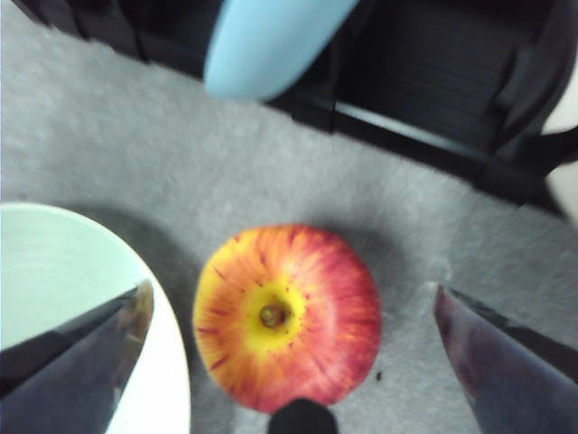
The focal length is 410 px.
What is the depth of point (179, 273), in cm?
20.8
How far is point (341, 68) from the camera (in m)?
0.19
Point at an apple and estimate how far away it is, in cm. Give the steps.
Location: (287, 311)
Endpoints: (193, 329), (379, 304)
Apparent size = sqrt((379 - 193)^2 + (329 - 304)^2) = 188 px
Real size ≈ 6.5 cm
Distance from the camera = focal length * real size / apparent size = 410 * 6.5 / 188 = 14.2 cm
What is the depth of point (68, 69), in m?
0.26
